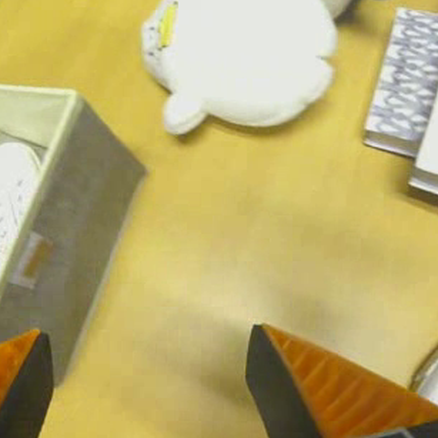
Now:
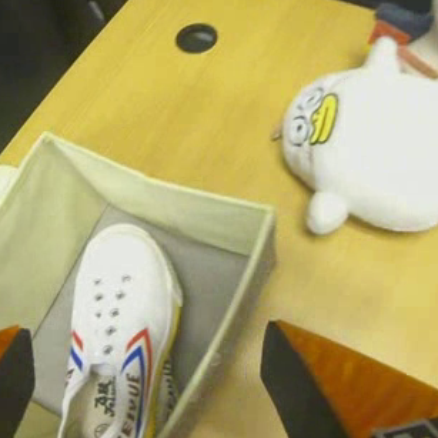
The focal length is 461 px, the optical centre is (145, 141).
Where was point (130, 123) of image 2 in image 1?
[24, 64]
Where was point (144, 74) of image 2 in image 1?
[39, 19]
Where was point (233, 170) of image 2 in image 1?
[110, 89]
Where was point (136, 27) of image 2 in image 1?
out of view
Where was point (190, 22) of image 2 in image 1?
out of view
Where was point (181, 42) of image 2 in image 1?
out of view
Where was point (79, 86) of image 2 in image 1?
out of view
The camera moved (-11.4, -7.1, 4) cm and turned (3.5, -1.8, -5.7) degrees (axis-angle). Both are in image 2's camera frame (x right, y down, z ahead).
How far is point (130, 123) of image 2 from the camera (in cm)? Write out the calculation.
In image 1: (24, 64)
Lens distortion: too large to triangulate
Estimated depth: about 56.3 cm
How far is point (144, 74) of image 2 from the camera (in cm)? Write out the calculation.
In image 1: (39, 19)
Lens distortion: too large to triangulate
Estimated depth: about 60.6 cm
